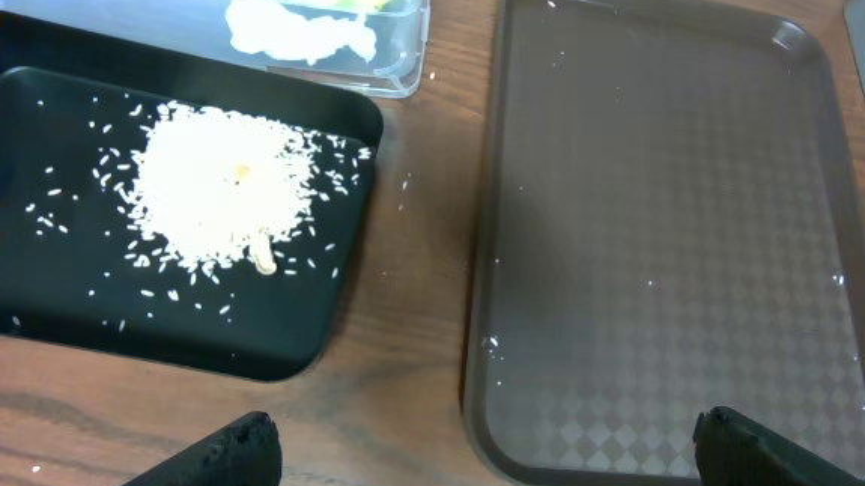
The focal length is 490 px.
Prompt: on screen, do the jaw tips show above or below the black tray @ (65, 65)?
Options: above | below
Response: below

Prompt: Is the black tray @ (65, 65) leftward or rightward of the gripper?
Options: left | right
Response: left

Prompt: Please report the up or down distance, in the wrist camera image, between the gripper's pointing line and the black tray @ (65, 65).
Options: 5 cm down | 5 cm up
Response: 5 cm up

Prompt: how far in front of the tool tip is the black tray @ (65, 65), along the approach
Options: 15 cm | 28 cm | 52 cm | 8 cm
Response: 28 cm

